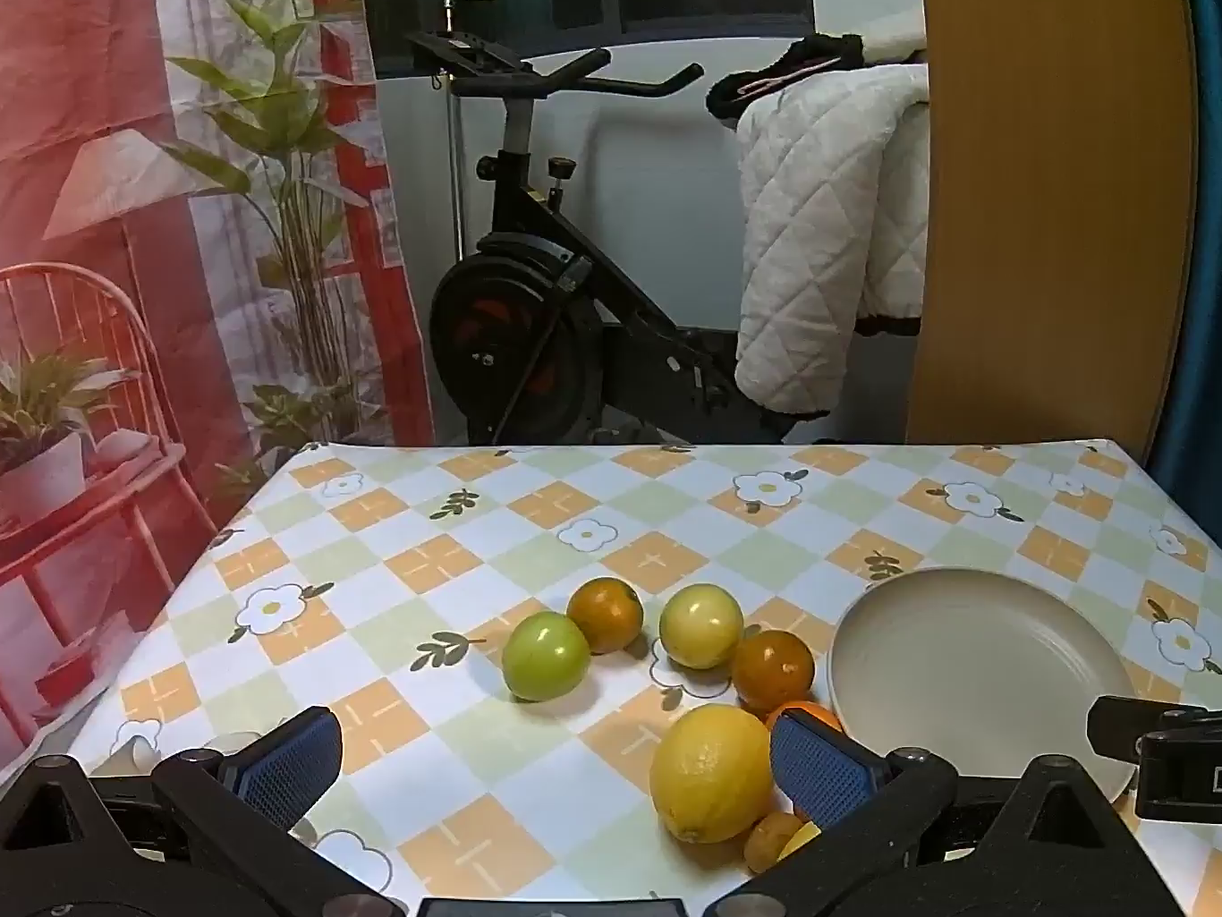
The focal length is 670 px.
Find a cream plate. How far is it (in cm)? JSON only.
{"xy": [979, 668], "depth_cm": 33.2}
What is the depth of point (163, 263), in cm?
75.2
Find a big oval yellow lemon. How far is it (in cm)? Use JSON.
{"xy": [710, 777], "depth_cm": 25.9}
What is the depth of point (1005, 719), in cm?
30.1
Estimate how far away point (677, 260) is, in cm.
138.5
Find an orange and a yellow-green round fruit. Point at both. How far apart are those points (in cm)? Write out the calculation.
Orange: pixel (606, 607), depth ≈ 37.2 cm
Yellow-green round fruit: pixel (700, 624), depth ≈ 35.2 cm
Gap in the image plane ≈ 5.0 cm
Depth gap = 37.2 - 35.2 = 2.0 cm
Total distance = √(gap in the image plane² + depth gap²) = √(5.0² + 2.0²) = 5.4 cm
